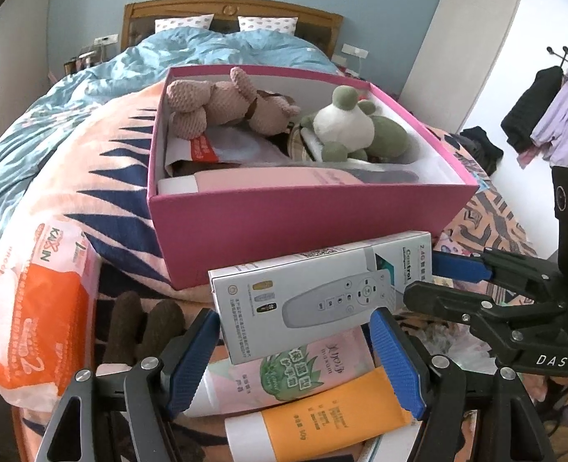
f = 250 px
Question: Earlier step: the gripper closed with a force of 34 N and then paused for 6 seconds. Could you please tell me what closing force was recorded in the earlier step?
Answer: 34 N

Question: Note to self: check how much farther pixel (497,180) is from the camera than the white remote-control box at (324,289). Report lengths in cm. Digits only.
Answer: 112.2

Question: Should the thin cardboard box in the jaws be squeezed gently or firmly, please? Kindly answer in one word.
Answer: Gently

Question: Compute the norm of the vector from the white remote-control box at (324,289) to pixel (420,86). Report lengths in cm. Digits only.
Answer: 257.7

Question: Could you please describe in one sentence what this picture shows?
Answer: A black gripper with blue pads holds a white box with a remote control pictured on it in front of an open pink box containing soft toys, with tubes and a package nearby and a bed in the background.

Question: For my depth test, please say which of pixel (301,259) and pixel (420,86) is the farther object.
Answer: pixel (420,86)

